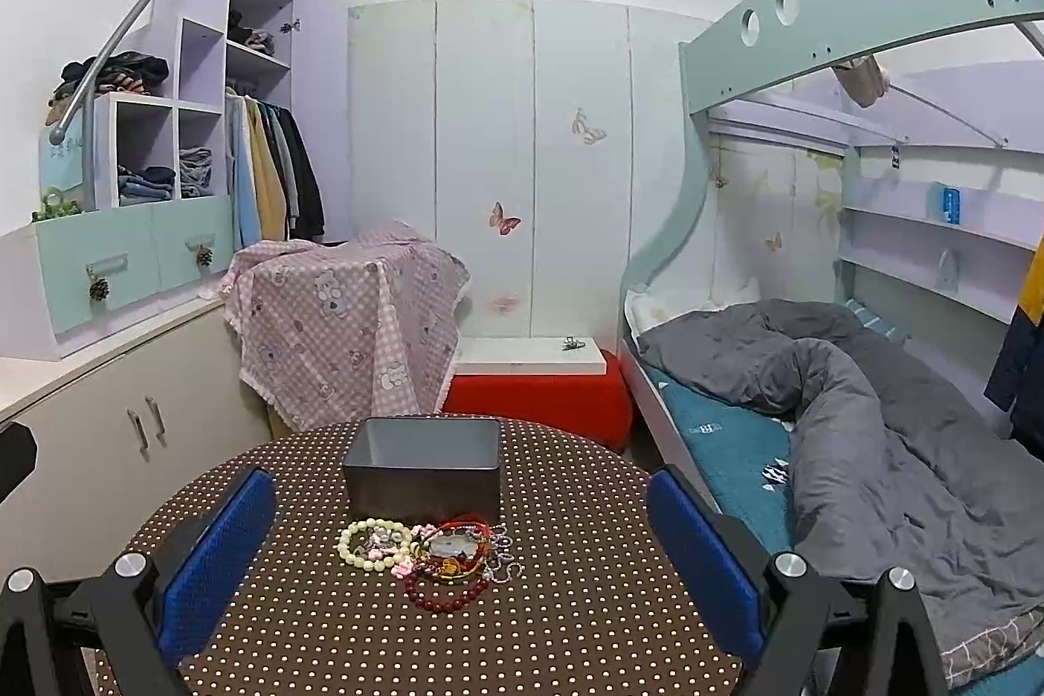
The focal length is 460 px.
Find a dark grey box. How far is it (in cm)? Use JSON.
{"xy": [409, 468], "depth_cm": 39.0}
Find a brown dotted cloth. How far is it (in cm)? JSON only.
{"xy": [574, 686], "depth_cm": 23.3}
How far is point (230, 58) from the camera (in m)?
1.253
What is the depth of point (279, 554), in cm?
36.4
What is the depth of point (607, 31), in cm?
148.6
